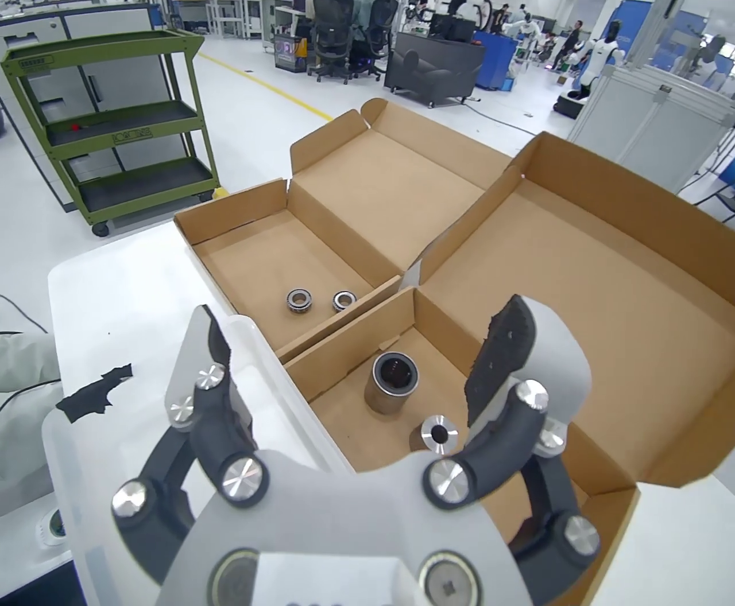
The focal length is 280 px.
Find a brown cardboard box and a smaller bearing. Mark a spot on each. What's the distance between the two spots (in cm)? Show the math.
Brown cardboard box: at (379, 182), depth ≈ 47.6 cm
Smaller bearing: at (300, 297), depth ≈ 41.9 cm
Offset in the image plane ≈ 23.5 cm
Depth offset = 47.6 - 41.9 = 5.7 cm
Straight-line distance = sqrt(offset in the image plane^2 + depth offset^2) = sqrt(23.5^2 + 5.7^2) = 24.2 cm
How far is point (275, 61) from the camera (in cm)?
303.6
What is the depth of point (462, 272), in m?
0.349
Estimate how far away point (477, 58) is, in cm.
225.1
